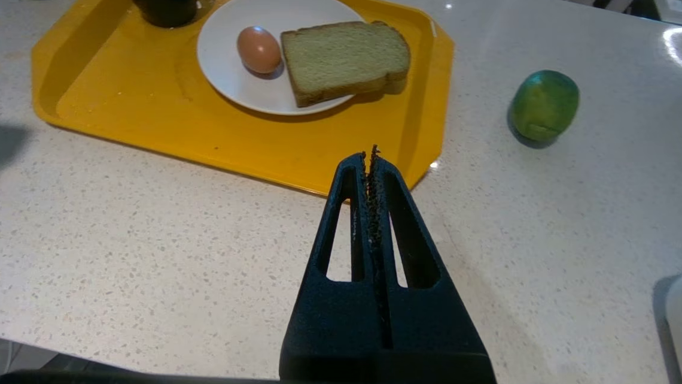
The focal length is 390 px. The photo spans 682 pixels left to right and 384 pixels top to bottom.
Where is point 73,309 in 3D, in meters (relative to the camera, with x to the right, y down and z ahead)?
(-0.211, 0.092, 0.297)

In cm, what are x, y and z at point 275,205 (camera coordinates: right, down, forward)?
(-6.1, 1.2, 36.0)

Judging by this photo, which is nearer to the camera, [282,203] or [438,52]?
[282,203]

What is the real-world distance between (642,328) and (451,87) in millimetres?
301

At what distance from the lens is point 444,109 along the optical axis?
15.79 inches

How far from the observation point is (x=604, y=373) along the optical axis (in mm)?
326

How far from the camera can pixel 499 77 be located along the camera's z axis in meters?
0.476

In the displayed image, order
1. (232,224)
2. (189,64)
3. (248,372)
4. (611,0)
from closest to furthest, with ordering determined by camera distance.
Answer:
(248,372) < (232,224) < (189,64) < (611,0)

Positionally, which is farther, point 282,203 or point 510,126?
point 510,126

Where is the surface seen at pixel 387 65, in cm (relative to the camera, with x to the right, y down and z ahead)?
(4.9, -13.3, 40.5)

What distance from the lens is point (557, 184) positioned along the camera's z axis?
41.1 cm

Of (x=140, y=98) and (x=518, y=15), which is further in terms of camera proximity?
(x=518, y=15)

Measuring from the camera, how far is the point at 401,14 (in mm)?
498

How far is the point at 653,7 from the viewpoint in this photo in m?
1.633

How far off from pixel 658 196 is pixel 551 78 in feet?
0.571

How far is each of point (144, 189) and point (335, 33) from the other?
0.859ft

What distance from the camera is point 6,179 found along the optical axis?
33.9 centimetres

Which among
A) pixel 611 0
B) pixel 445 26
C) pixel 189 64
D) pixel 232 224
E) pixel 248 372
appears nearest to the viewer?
pixel 248 372

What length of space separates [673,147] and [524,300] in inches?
11.48

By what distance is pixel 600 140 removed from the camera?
1.470 ft

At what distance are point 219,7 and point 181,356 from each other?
0.403 metres

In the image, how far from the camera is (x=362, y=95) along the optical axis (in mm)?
433

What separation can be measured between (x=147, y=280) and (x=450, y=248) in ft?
0.874
